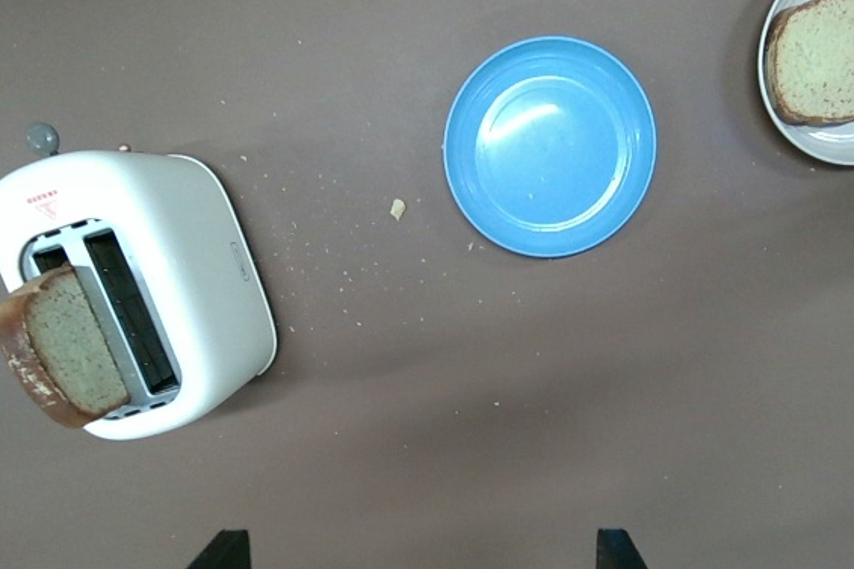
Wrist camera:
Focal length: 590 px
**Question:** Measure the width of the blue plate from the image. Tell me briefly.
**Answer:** 19.8 cm

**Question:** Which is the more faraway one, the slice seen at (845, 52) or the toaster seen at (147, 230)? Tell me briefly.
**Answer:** Looks like the slice.

